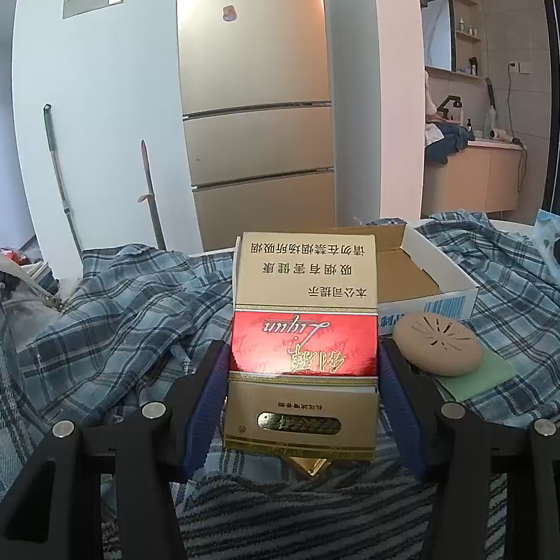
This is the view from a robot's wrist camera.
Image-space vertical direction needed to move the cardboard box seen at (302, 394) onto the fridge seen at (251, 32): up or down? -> up
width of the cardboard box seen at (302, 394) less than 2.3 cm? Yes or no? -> no
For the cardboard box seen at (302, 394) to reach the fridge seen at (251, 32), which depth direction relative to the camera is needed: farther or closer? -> farther
